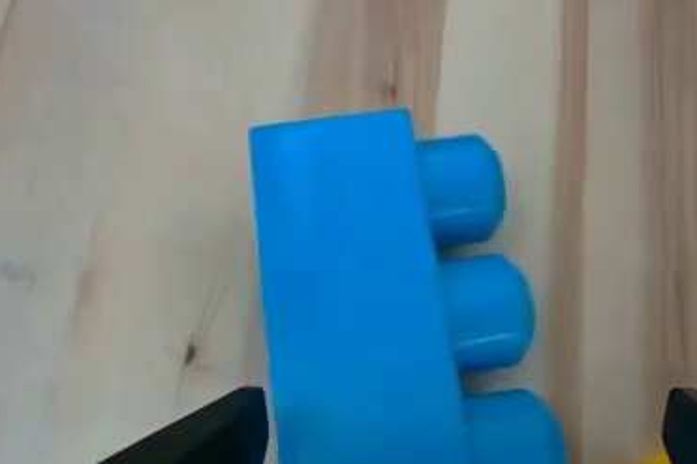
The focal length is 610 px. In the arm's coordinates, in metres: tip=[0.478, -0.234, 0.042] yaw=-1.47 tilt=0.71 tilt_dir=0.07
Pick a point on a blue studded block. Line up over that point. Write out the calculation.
Blue studded block: at (397, 384)
Spot straight below the gripper: (466, 433)
Error right in the picture ~ -0.014 m
Error up in the picture ~ 0.009 m
Picture right, in the arm's axes = (cos(yaw), sin(yaw)) = (cos(-1.47), sin(-1.47)) = (0.101, -0.995)
Picture up, in the arm's axes = (-sin(yaw), cos(yaw)) = (0.995, 0.101)
Move = error right * picture right + error up * picture up = -0.014 * (0.101, -0.995) + 0.009 * (0.995, 0.101) = (0.008, 0.015) m
Target = tip + move = (0.478, -0.234) + (0.008, 0.015) = (0.486, -0.219) m
Distance to move = sqrt(0.008**2 + 0.015**2) = 0.017 m
Lined up before the move (within 0.02 m)? 0.017 < 0.02, so yes
